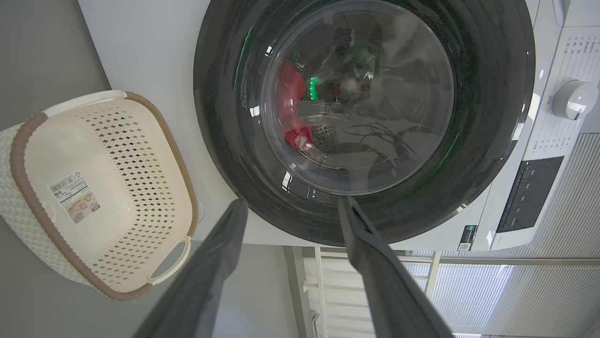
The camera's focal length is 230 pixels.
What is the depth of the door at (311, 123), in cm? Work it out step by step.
True span ~ 43.4 cm
Edges: (199, 123), (517, 123)
Apparent span = 517 - 199 = 318 px
Depth = focal length * true span / apparent span = 230 * 43.4 / 318 = 31.4 cm
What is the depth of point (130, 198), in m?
0.44
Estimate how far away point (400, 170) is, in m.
0.37
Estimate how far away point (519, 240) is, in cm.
41.2
